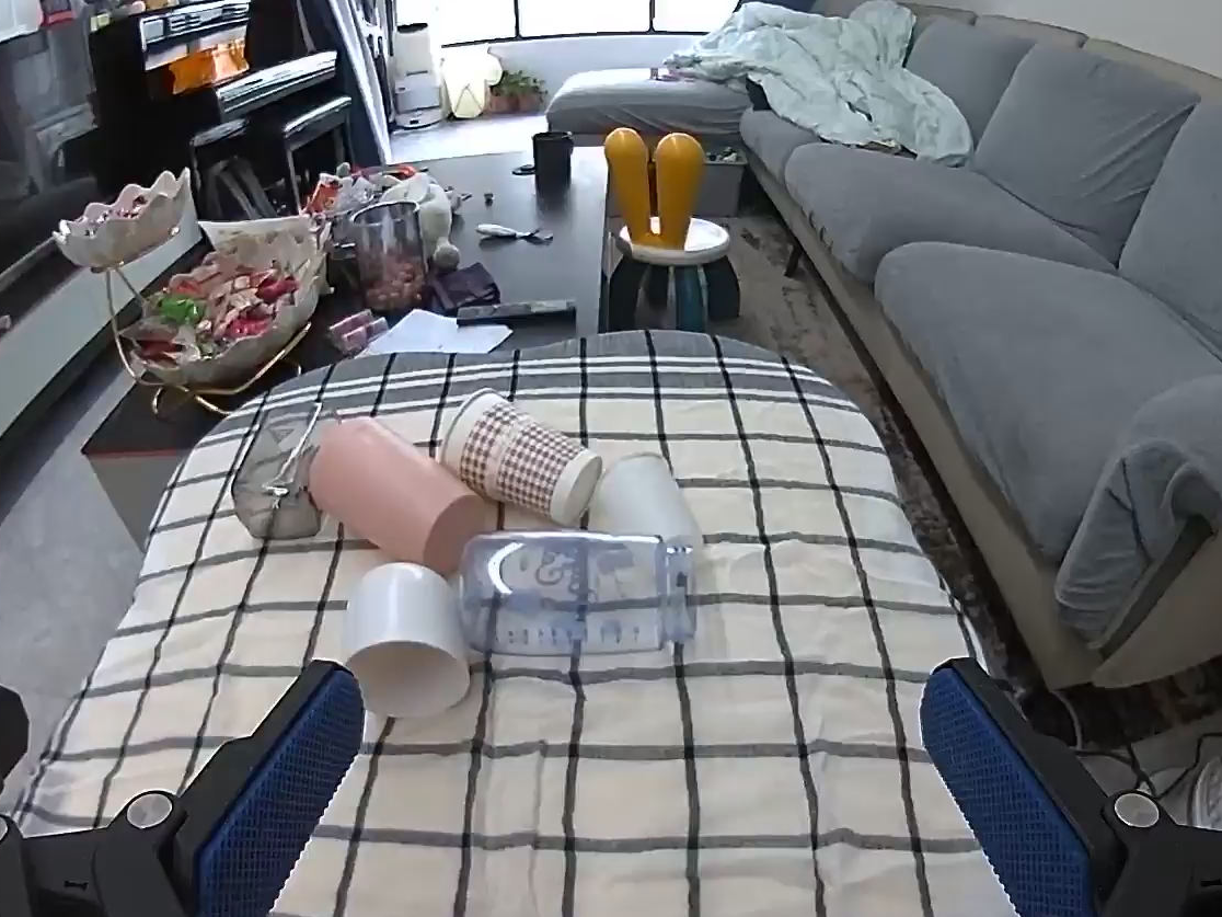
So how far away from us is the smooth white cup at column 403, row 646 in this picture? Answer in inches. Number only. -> 12.3
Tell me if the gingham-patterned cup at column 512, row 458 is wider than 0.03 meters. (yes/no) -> yes
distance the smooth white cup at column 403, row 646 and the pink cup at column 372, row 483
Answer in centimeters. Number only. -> 13.0
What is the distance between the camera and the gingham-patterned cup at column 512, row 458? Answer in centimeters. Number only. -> 42.9
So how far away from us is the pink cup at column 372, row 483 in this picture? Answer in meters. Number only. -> 0.402
